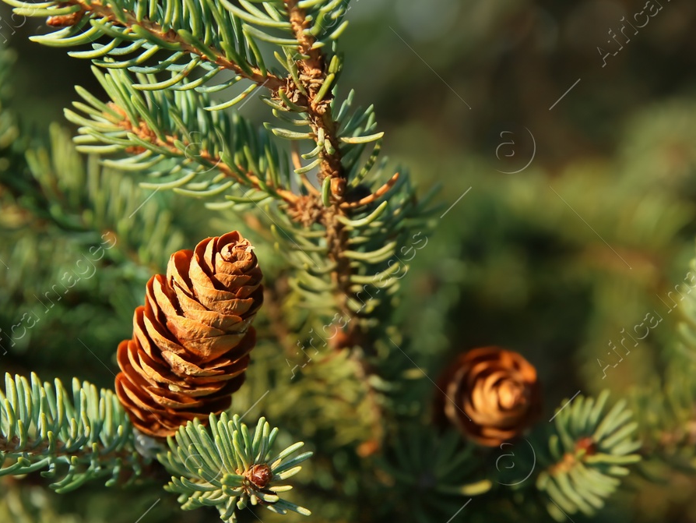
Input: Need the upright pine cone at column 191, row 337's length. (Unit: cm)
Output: Approx. 3.7 cm
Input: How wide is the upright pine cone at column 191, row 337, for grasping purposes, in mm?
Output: Approx. 21 mm
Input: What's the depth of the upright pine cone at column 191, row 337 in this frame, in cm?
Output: Approx. 19.6 cm
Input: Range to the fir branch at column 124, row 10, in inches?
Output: Approx. 7.4 in
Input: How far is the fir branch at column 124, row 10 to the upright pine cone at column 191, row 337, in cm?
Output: Approx. 5.4 cm
